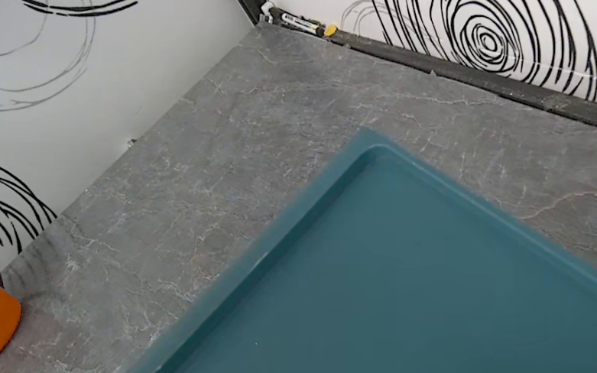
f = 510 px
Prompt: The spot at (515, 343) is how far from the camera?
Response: about 0.099m

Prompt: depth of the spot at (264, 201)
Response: about 0.543m

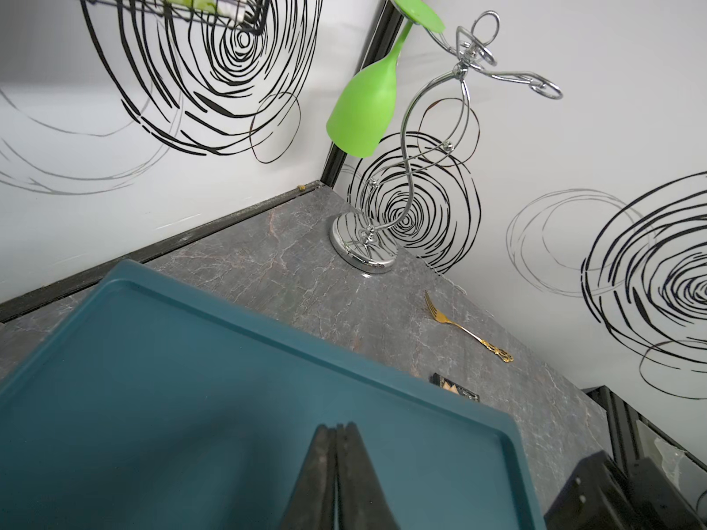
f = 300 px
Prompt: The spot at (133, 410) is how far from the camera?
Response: about 0.101m

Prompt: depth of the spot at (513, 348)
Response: about 0.594m

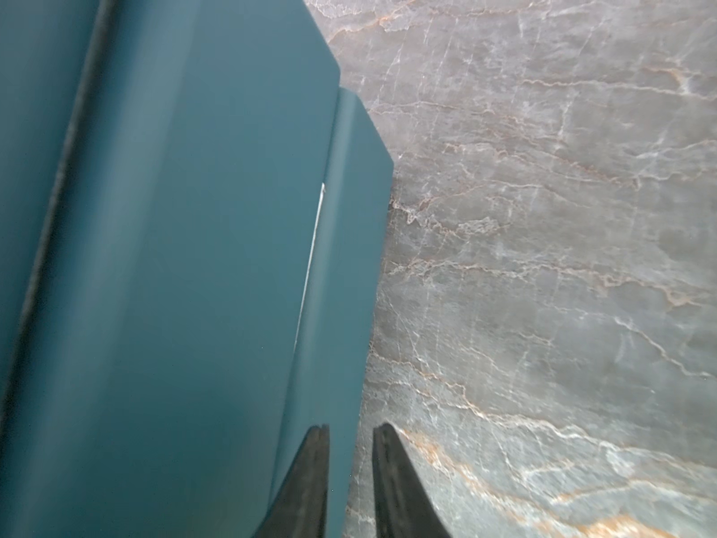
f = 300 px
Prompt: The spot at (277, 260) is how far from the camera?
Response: about 0.098m

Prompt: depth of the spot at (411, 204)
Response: about 0.191m

